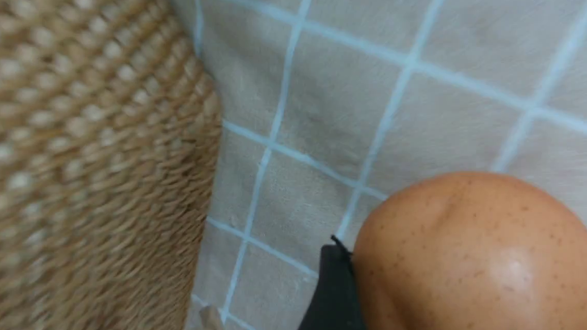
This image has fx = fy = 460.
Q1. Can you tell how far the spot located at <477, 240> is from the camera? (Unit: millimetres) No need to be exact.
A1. approximately 96 millimetres

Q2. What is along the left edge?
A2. A coarse, woven tan item

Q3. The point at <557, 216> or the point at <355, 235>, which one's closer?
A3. the point at <557, 216>

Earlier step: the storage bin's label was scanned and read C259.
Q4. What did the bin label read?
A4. The bin label read C259.

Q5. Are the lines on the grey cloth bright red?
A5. No, the lines on the cloth are pale blue.

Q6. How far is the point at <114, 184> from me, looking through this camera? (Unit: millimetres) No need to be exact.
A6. approximately 131 millimetres

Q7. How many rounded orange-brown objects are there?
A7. There is one rounded orange-brown object.

